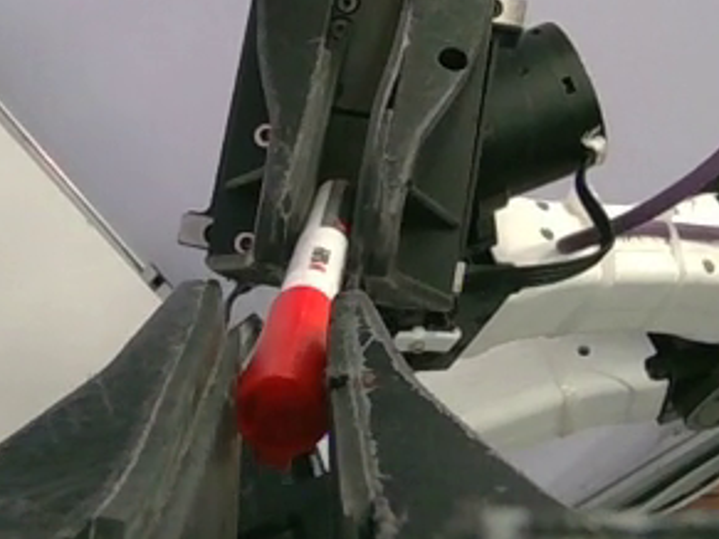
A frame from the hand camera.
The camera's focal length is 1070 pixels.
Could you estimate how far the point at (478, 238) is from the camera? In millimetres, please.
407

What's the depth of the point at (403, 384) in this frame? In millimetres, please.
105

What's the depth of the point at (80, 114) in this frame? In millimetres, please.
879

